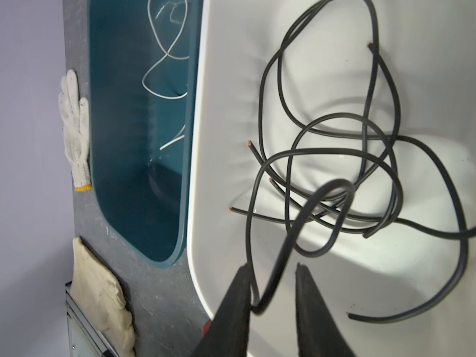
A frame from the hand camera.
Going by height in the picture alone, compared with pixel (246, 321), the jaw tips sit higher.
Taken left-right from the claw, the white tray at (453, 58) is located 9.8 cm right.
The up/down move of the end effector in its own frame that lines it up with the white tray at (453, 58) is 7.3 cm up.
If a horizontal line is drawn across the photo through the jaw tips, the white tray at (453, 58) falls above it.
